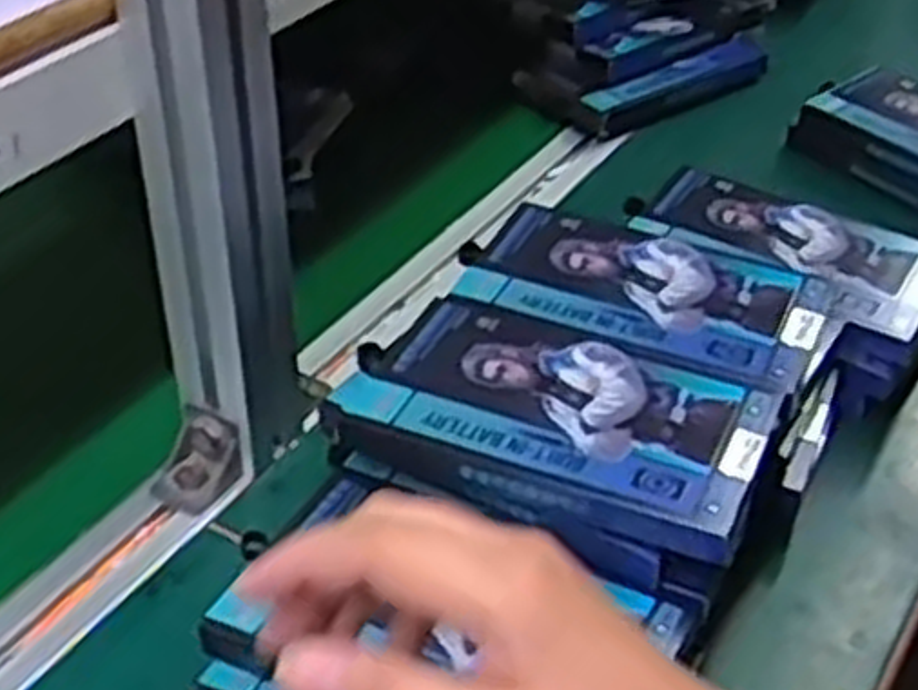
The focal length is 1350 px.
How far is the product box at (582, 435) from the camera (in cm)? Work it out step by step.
Endpoints: (332, 391), (748, 512)
True size ≈ 18.2 cm
Apparent size = √((748 - 332)² + (512 - 391)²) = 433 px
Depth = focal length × true size / apparent size = 1350 × 18.2 / 433 = 56.7 cm
